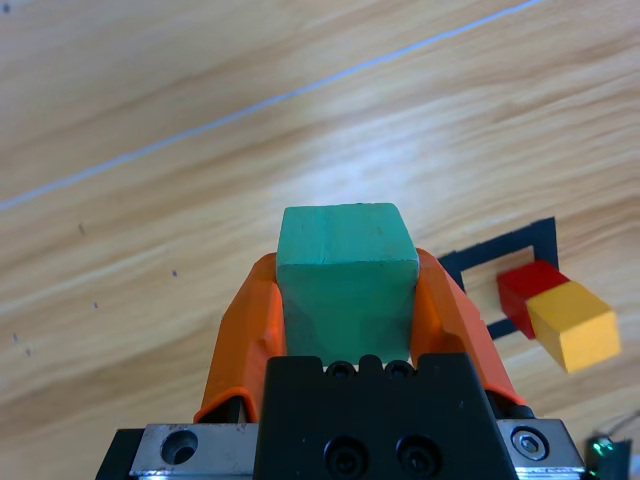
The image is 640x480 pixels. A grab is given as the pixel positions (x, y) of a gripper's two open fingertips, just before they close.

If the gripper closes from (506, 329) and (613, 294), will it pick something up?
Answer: Yes

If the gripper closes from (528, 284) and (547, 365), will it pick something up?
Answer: Yes

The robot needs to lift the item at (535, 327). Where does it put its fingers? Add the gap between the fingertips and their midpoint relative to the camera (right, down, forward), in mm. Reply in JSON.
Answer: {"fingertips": [[523, 348], [591, 278]], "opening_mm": 69, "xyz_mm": [174, 52, 285]}

